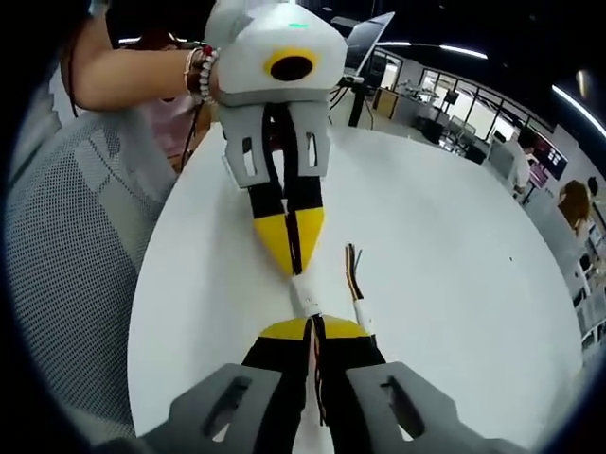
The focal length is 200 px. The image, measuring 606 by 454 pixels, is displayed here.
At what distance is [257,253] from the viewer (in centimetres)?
19.4

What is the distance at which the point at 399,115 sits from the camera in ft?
11.915

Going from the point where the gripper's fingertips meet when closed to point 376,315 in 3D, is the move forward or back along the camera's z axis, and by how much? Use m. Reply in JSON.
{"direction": "forward", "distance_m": 0.036}

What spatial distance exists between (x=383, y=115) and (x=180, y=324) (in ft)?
16.055

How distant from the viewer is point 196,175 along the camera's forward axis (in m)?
0.270

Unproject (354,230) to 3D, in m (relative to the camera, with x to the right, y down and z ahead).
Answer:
(0.054, -0.001, 0.234)

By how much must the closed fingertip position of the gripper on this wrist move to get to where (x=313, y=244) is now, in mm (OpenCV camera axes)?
(-8, -46, 17)

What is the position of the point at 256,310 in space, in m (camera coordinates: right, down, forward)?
(-0.044, 0.067, 0.154)

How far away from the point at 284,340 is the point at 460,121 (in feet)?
17.543

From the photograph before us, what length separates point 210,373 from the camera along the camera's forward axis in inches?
4.32

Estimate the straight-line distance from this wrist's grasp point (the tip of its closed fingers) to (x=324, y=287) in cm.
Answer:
5.1

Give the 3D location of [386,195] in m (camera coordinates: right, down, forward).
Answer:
(0.123, -0.057, 0.299)

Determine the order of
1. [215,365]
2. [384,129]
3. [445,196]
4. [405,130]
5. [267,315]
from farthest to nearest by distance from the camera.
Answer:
[405,130] → [384,129] → [445,196] → [267,315] → [215,365]

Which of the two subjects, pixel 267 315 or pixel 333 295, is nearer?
pixel 267 315

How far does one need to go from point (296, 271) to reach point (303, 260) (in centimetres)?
1.2

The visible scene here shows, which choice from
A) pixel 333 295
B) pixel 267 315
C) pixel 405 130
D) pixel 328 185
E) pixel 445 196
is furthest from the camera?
pixel 405 130

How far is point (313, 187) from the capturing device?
139 mm

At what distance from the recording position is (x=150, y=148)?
0.681 feet

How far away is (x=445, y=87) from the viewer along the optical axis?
3196mm

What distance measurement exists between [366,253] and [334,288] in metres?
0.060

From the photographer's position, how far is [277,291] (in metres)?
0.169

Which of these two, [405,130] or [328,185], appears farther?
[405,130]

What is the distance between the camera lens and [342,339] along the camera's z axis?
3.12 inches

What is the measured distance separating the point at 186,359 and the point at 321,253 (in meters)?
0.163

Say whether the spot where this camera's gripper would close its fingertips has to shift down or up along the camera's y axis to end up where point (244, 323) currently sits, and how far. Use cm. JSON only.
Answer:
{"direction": "down", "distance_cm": 2.0}

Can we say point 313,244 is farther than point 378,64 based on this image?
No

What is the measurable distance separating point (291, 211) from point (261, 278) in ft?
0.241
